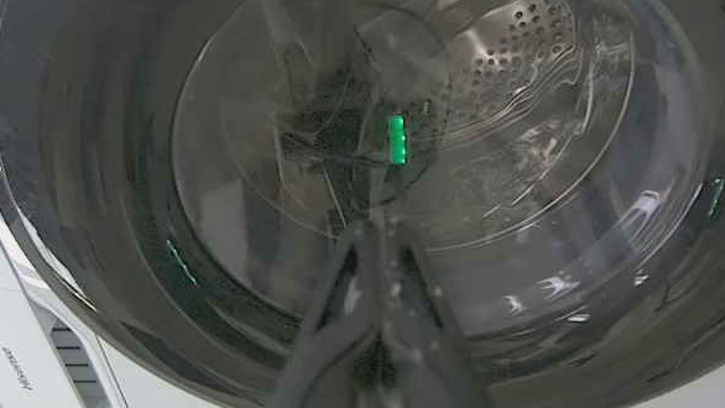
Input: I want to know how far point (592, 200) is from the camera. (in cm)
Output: 41.2
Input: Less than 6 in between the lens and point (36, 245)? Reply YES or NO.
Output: NO
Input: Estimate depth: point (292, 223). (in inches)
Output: 16.5
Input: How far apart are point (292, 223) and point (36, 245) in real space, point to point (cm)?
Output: 15.6
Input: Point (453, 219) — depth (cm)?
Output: 43.9
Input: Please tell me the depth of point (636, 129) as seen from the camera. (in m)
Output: 0.369
